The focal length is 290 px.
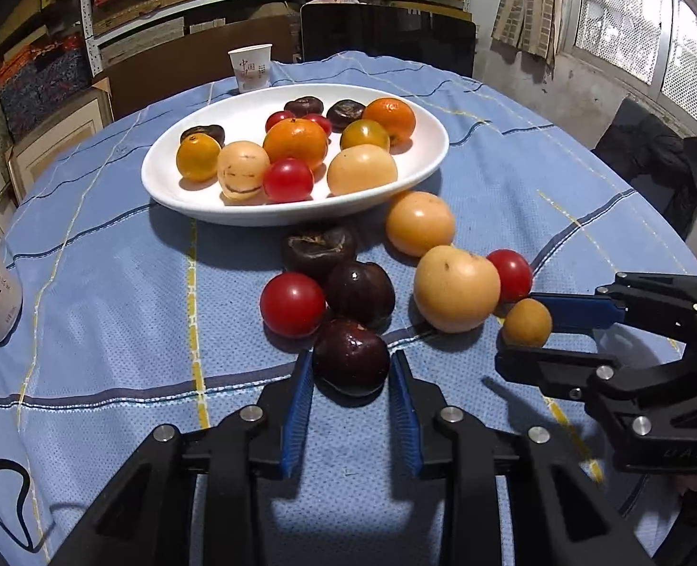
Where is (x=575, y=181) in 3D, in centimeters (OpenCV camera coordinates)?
(25.9, -11.7, 24.5)

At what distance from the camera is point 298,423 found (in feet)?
0.278

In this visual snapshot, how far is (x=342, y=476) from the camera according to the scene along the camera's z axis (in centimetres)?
9.7

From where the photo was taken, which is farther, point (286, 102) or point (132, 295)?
point (286, 102)

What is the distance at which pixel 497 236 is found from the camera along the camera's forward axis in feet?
0.600

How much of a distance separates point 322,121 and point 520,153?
0.737ft

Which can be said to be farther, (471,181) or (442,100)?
(442,100)

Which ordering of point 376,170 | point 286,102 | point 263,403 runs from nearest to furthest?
point 263,403 → point 376,170 → point 286,102

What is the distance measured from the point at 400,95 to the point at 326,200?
0.353 meters

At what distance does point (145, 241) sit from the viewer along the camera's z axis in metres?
0.175

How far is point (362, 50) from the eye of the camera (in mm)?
1019

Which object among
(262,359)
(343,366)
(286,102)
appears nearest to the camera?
(343,366)

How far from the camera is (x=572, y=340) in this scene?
13.0 centimetres

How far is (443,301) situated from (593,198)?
0.900 ft

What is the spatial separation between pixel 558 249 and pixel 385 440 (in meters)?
0.182

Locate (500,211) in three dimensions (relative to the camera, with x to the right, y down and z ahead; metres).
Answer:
(0.116, -0.056, 0.199)

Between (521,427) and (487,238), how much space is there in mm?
124

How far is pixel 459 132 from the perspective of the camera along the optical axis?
0.284 m

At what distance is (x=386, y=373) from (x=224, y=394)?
72 mm

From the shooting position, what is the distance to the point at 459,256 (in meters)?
0.122

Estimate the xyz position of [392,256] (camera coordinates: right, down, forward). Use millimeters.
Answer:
(25, -16, 168)

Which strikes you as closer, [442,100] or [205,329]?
[205,329]

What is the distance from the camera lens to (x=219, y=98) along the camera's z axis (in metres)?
0.391
